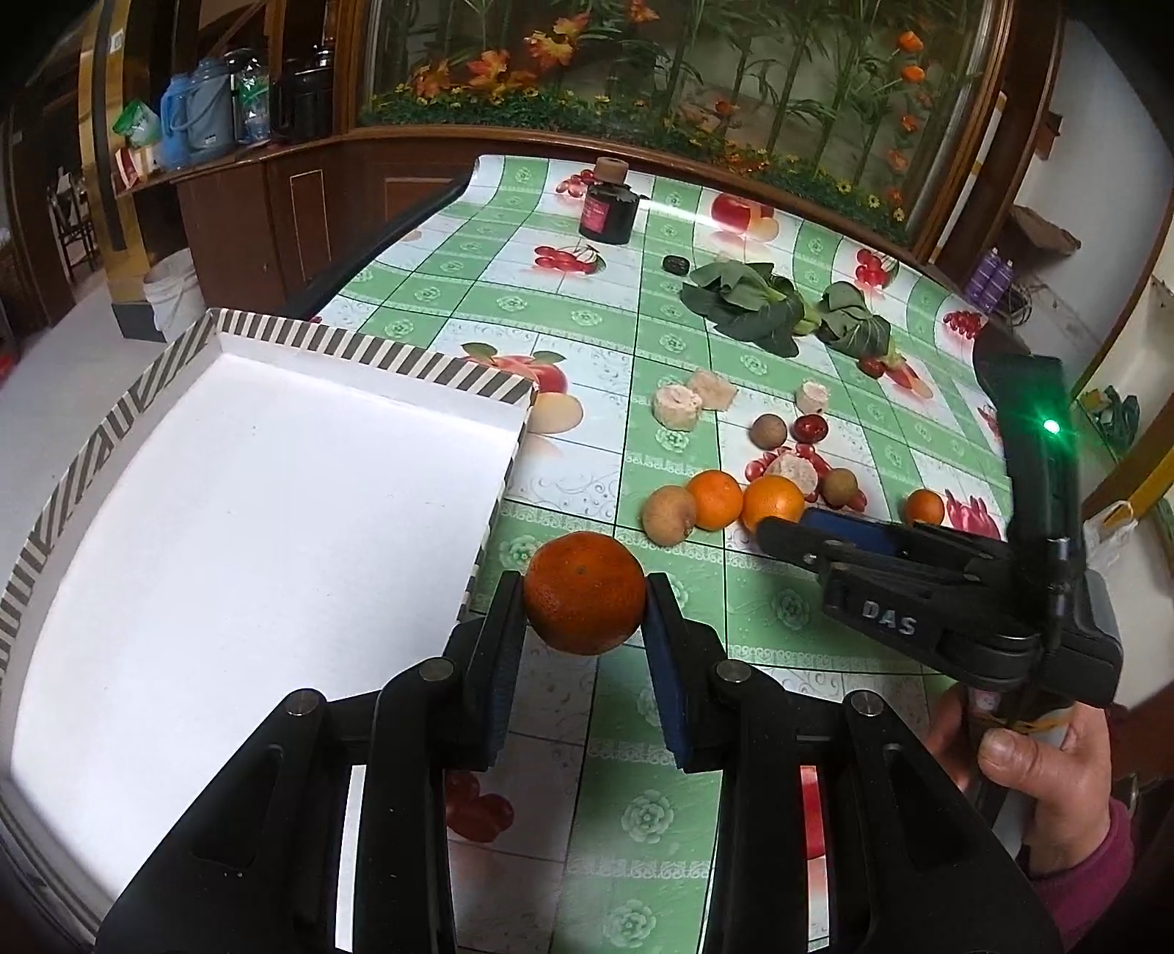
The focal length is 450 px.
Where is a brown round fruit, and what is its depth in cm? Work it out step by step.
Pixel: (585, 584)
Endpoints: (584, 531), (584, 654)
Size in the image = 654 - 531 = 123 px
Physical size ≈ 3.2 cm
Depth = focal length * physical size / size in the image = 450 * 3.2 / 123 = 11.7 cm
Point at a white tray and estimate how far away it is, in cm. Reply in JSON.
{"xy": [275, 518], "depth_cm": 17.4}
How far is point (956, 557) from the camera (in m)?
0.153
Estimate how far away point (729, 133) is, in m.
0.923
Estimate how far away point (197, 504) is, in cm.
16.3
